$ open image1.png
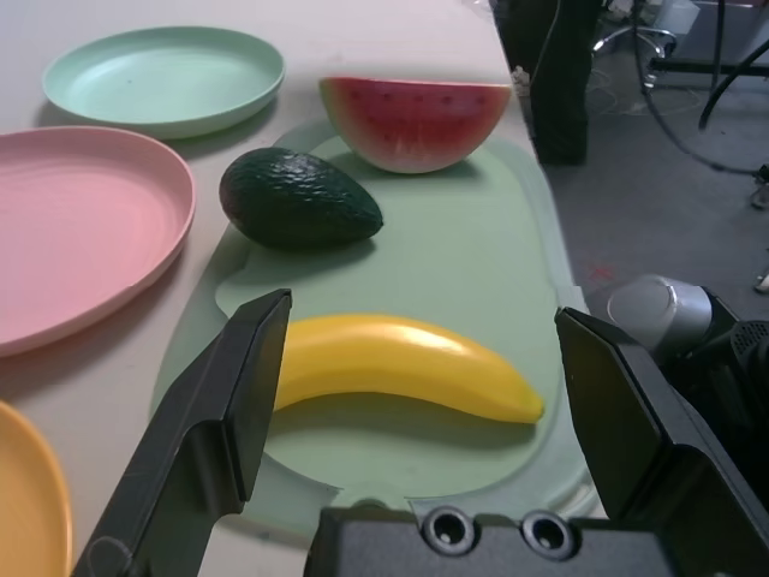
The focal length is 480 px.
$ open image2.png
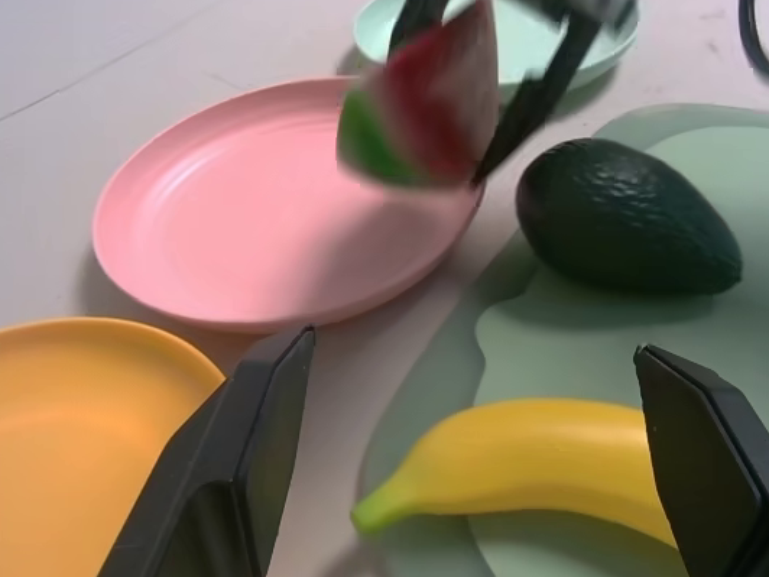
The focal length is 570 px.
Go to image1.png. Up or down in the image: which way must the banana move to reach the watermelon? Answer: up
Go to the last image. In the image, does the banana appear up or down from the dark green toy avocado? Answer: down
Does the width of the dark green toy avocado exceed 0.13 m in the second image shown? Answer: nope
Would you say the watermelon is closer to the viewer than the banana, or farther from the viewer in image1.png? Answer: farther
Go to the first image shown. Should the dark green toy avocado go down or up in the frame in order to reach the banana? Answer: down
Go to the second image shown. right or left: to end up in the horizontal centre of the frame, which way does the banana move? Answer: left
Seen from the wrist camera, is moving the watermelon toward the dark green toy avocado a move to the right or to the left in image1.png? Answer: left
